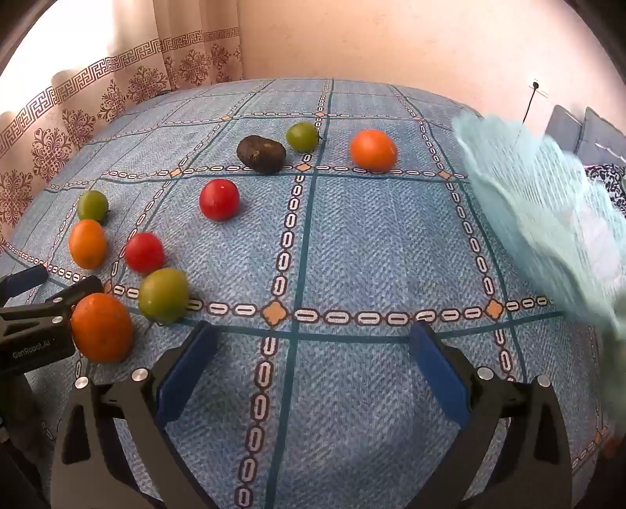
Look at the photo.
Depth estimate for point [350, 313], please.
118 mm

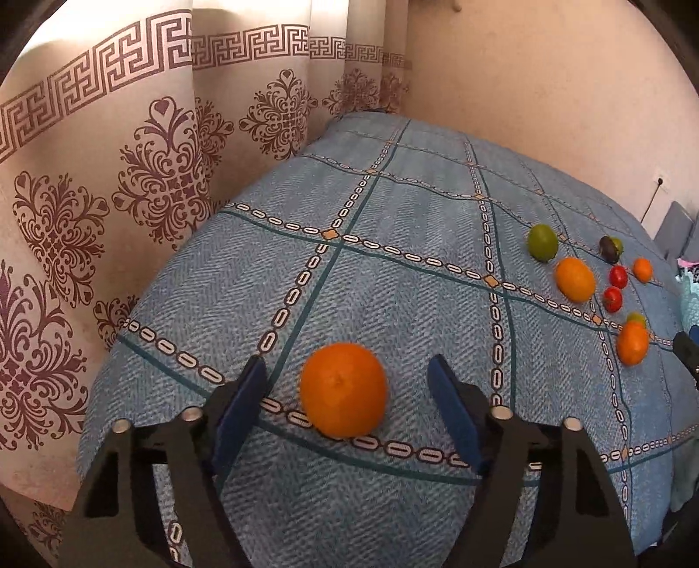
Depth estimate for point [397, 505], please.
87 mm

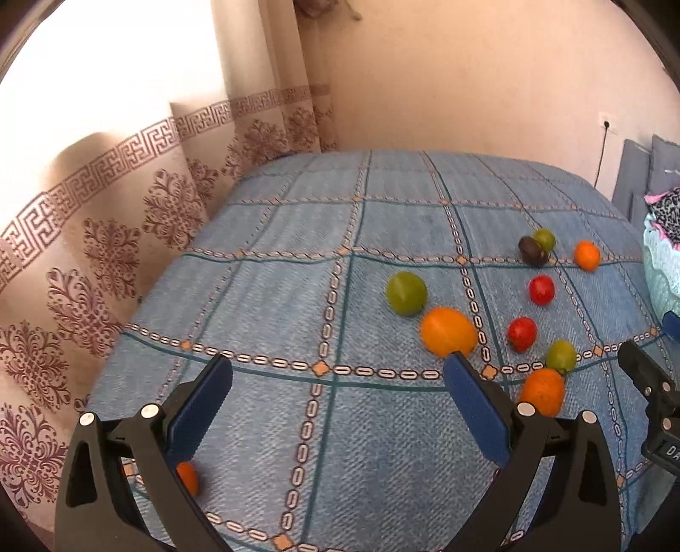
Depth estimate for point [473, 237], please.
279 mm

